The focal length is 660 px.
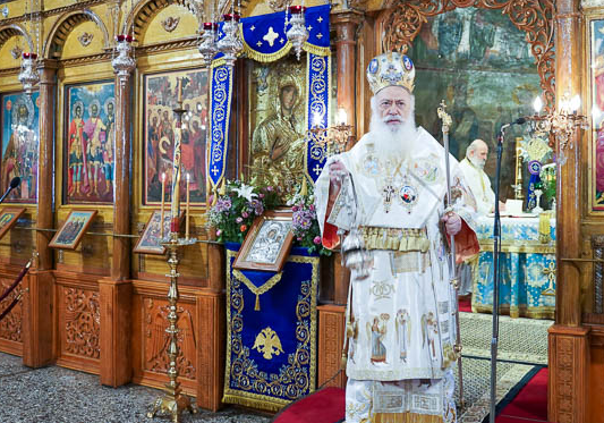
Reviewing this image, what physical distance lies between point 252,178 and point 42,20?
13.0 ft

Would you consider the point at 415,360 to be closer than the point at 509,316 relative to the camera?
Yes

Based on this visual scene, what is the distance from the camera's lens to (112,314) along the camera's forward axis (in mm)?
7281

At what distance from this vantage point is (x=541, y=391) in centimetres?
557

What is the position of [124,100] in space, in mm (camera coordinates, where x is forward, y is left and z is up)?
(7400, 2011, 1256)

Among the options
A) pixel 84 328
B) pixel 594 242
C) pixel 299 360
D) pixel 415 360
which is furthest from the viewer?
pixel 84 328

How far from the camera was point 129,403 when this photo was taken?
6.69 m

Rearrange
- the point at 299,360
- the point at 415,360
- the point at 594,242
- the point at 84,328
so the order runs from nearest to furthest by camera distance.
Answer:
the point at 415,360
the point at 594,242
the point at 299,360
the point at 84,328

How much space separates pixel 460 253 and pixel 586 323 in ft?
4.25

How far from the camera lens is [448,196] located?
4.26 metres

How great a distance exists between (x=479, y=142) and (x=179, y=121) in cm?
400

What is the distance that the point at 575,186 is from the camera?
4.91 metres

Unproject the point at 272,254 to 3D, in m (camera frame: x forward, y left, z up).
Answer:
(6.02, 0.27, -0.39)

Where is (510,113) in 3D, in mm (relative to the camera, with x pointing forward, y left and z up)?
(9310, -2959, 1384)

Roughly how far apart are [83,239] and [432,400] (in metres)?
5.19

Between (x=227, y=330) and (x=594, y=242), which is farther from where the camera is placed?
(x=227, y=330)

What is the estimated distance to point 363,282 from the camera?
4289mm

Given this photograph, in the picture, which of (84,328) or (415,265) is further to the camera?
(84,328)

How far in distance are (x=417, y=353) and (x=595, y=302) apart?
1680mm

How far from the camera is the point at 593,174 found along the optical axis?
496 centimetres

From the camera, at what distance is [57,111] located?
8288 mm

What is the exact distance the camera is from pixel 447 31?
8754mm

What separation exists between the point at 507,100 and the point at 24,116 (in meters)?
6.66
